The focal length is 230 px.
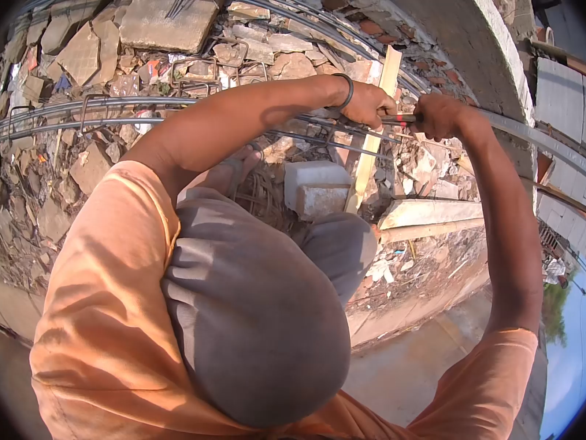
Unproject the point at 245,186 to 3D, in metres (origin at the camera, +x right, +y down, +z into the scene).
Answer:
(-0.117, -0.082, 0.544)

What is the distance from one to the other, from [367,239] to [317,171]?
0.194 metres

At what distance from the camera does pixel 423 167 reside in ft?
1.938

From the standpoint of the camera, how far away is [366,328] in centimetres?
135.4

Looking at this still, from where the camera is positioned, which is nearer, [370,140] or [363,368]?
[370,140]

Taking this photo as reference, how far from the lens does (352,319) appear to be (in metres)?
1.189

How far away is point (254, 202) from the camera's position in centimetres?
55.2

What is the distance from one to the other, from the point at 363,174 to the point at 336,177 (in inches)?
2.90

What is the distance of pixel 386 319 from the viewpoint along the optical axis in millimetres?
1422

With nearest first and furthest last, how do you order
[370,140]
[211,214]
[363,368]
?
[211,214]
[370,140]
[363,368]

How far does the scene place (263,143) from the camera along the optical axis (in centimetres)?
49.3

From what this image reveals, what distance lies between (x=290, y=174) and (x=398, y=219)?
420 millimetres

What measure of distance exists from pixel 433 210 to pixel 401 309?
101.2 cm

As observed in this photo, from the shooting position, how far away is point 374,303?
3.779 feet

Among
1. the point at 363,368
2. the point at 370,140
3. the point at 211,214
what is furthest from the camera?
the point at 363,368

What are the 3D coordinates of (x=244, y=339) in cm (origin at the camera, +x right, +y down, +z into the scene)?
(-2.2, 5.4, 9.0)

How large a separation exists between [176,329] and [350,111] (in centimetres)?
31.1

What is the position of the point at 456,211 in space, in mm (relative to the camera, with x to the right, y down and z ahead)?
(773, -38, 857)

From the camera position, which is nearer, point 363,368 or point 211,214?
point 211,214

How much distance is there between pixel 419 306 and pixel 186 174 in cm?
198.9

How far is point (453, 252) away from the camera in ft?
3.857

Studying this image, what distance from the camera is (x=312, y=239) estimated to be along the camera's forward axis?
0.393 metres
